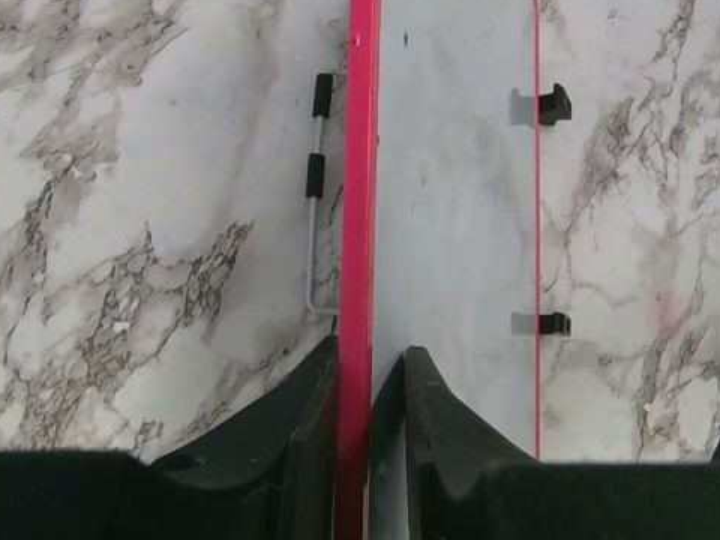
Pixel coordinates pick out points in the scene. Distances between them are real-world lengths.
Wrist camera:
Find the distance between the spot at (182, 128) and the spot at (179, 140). Looks like 7 millimetres.
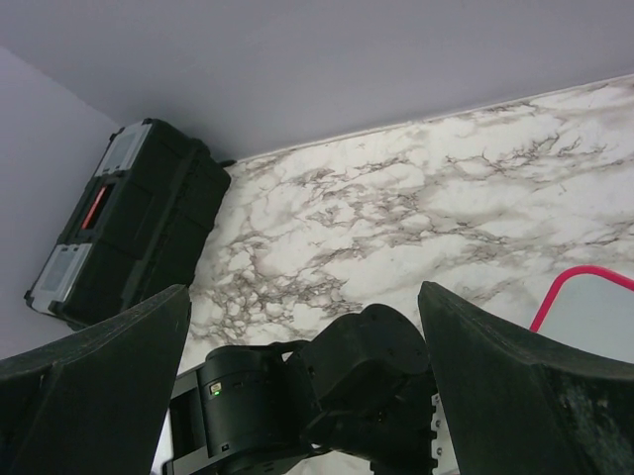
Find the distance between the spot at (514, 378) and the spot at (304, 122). Looks like 709 millimetres.
